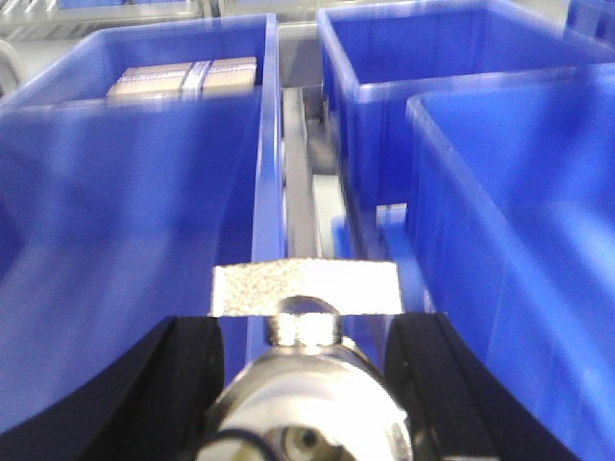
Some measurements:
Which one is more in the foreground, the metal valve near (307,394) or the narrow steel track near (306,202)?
The metal valve
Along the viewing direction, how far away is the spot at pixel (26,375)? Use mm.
Roughly 440 millimetres
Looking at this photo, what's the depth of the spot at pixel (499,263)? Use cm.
Roughly 31.5 centimetres
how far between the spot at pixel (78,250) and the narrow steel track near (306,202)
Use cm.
Roughly 29.1 centimetres
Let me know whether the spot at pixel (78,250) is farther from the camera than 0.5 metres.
Yes
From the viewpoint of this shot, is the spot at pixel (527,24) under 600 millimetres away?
No
